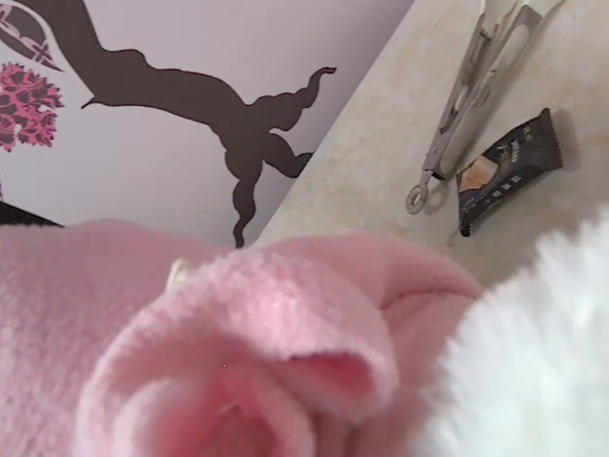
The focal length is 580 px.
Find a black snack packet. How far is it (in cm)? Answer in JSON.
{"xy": [508, 169], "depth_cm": 37.2}
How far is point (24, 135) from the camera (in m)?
0.606
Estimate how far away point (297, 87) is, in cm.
69.9
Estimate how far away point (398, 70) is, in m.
0.596
